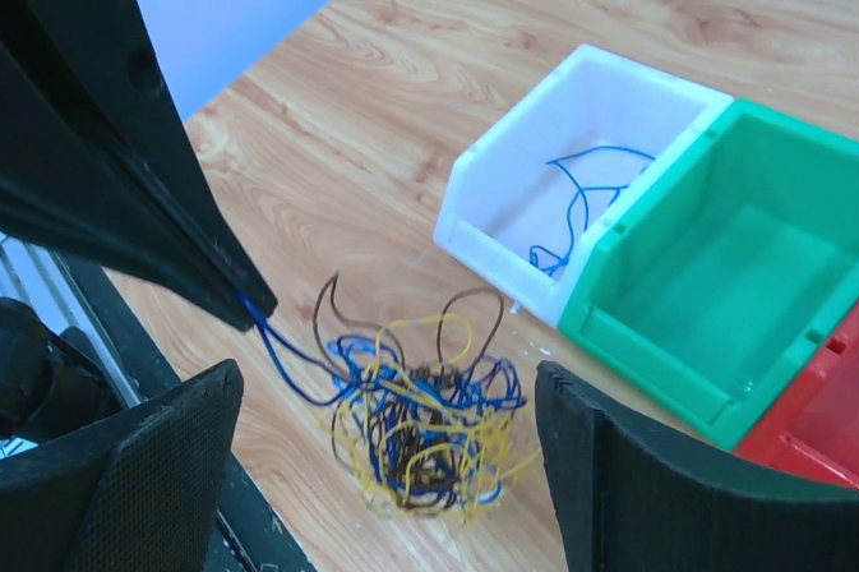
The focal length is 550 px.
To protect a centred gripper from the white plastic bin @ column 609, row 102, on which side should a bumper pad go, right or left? right
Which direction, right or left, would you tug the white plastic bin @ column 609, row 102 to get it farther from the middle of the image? right
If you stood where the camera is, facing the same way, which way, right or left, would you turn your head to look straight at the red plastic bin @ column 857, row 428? right
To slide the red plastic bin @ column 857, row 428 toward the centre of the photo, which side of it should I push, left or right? right
